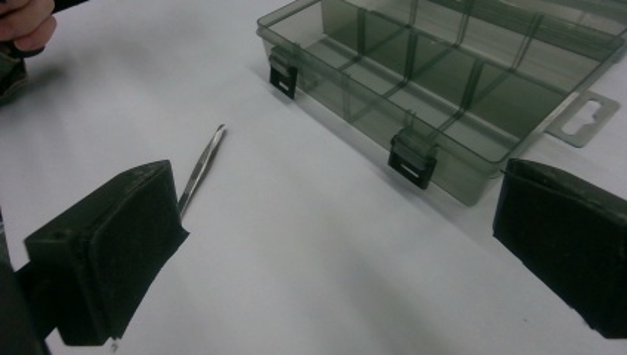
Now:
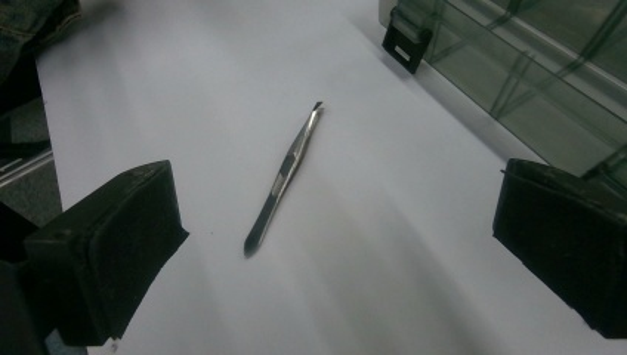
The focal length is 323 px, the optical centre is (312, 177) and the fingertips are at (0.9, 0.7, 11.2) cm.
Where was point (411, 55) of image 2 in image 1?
[288, 86]
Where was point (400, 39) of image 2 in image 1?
[280, 76]
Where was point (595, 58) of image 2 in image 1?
[417, 78]
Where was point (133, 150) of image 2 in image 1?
[73, 181]
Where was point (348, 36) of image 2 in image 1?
[246, 79]
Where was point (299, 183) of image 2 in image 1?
[207, 184]
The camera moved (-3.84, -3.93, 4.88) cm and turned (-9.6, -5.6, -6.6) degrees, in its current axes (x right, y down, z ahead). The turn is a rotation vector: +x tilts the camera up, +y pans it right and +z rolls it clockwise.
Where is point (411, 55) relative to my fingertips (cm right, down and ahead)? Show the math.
Same point in image 1: (288, 86)
Lens distortion: small
Corrected for the turn = (288, 86) rotated by (9.6, 5.6, 6.6) degrees = (334, 24)
Shift in x = 334 - 411 = -77 px
Pixels from centre = 334 - 312 = 22 px
Depth = (focal length · move right - pixels from centre · move ahead) / shift = (323 · (-3.84) - 22 · 4.88) / (-77) = (-1240.32 - 107.36) / (-77) = -1347.68 / (-77) = 17.5 cm
Right of the camera = (x - centre x) · depth / focal length = (411 - 312) · 17.5 / 323 = 5.4 cm
Down from the camera = (y - centre y) · depth / focal length = (55 - 177) · 17.5 / 323 = -6.6 cm
From the fingertips = (right, down, depth) - fingertips = (5.4, -6.6, 17.5) - (0.9, 0.7, 11.2) = (4.5, -7.3, 6.3) cm
Between the fingers? no
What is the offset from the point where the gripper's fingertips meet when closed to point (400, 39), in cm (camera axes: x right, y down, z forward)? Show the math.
Same point in image 1: (280, 76)
Lens distortion: small
Corrected for the turn = (280, 76) rotated by (9.6, 5.6, 6.6) degrees = (326, 12)
Shift in x = 326 - 400 = -74 px
Pixels from centre = 326 - 312 = 14 px
Depth = (focal length · move right - pixels from centre · move ahead) / shift = (323 · (-3.84) - 14 · 4.88) / (-74) = (-1240.32 - 68.32) / (-74) = -1308.64 / (-74) = 17.7 cm
Right of the camera = (x - centre x) · depth / focal length = (400 - 312) · 17.7 / 323 = 4.8 cm
Down from the camera = (y - centre y) · depth / focal length = (39 - 177) · 17.7 / 323 = -7.6 cm
From the fingertips = (right, down, depth) - fingertips = (4.8, -7.6, 17.7) - (0.9, 0.7, 11.2) = (3.9, -8.3, 6.5) cm
Between the fingers? no
